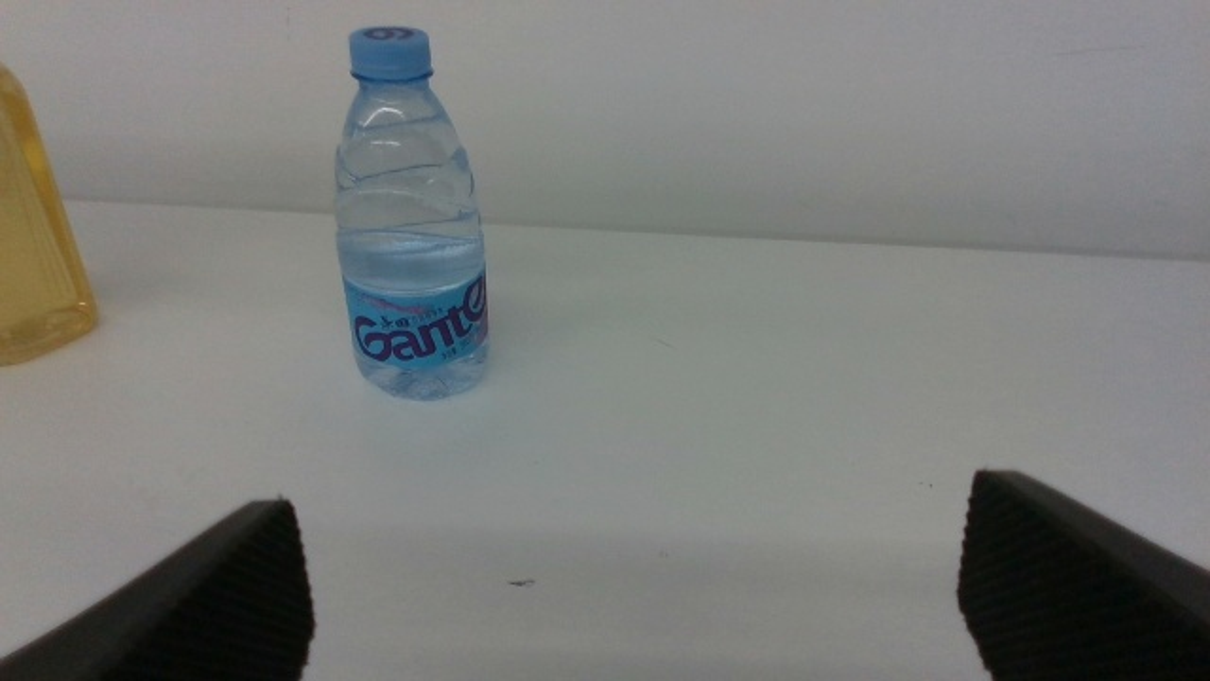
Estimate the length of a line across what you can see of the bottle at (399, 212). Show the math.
Actual span ≈ 6.0 cm
Edge pixels: (337, 217), (474, 208)
Apparent span = √((474 − 337)² + (217 − 208)²) = 137 px
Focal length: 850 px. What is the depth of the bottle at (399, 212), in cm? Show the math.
Distance = focal length × actual span ÷ apparent span = 850 × 6.0 ÷ 137 = 37.2 cm
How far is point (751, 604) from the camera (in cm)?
31.8
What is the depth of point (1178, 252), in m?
0.660
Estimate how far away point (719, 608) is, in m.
0.316
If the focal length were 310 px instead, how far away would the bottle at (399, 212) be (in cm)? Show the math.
Distance = focal length × actual span ÷ apparent span = 310 × 6.0 ÷ 137 = 13.6 cm
